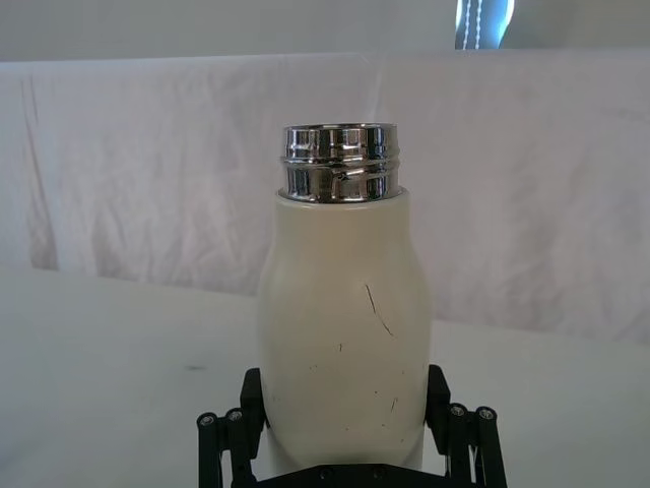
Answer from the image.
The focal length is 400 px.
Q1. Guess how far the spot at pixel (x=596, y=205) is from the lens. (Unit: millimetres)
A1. approx. 462 mm

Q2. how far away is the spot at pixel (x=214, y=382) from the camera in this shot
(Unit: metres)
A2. approx. 0.365 m

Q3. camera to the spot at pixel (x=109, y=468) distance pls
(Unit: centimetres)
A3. approx. 27.5 cm

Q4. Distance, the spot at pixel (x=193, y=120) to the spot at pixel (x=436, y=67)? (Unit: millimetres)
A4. approx. 327 mm

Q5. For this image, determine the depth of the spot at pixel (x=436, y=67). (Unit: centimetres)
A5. approx. 46.0 cm

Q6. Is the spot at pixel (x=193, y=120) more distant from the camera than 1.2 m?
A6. no

